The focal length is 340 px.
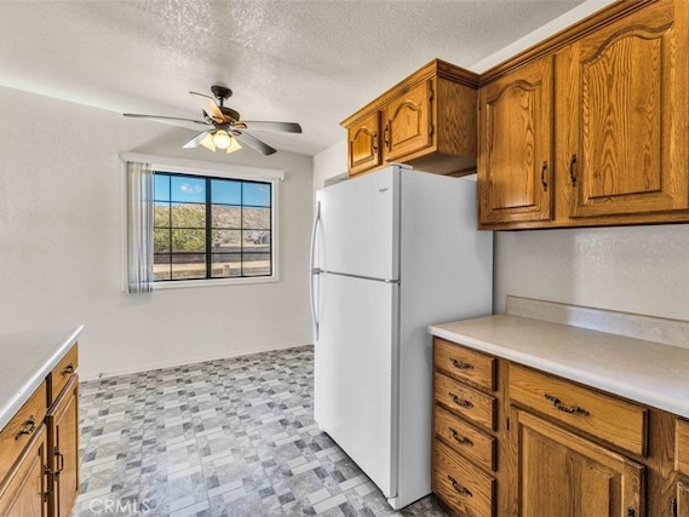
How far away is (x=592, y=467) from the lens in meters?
1.06

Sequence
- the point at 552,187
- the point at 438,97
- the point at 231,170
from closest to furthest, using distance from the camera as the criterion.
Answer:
the point at 552,187
the point at 438,97
the point at 231,170

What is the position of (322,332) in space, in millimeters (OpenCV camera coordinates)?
(-142, 491, 2243)

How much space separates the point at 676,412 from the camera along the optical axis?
0.86 meters

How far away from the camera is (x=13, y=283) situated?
2956 mm

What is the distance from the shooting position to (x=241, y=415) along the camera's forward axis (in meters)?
2.55

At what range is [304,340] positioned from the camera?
14.2 feet

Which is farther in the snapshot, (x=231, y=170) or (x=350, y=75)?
(x=231, y=170)

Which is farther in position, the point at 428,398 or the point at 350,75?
the point at 350,75

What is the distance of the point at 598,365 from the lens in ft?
3.63

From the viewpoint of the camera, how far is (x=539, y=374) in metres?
1.21

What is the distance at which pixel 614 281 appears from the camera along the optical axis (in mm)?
1516

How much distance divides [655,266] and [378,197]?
1214mm

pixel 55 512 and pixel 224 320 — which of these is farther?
pixel 224 320

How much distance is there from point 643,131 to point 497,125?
2.09ft

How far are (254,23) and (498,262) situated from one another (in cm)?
191

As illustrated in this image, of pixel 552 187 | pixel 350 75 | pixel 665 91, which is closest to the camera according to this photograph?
pixel 665 91

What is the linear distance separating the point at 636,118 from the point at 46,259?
419 cm

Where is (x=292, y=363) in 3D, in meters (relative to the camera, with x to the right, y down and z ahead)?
(-0.56, 1.15, 3.68)

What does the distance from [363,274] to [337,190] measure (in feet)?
1.84

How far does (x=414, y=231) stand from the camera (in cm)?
164

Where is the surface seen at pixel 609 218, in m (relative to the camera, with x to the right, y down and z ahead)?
(1.04, -0.16, 1.30)

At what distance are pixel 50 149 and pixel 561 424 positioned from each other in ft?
13.6
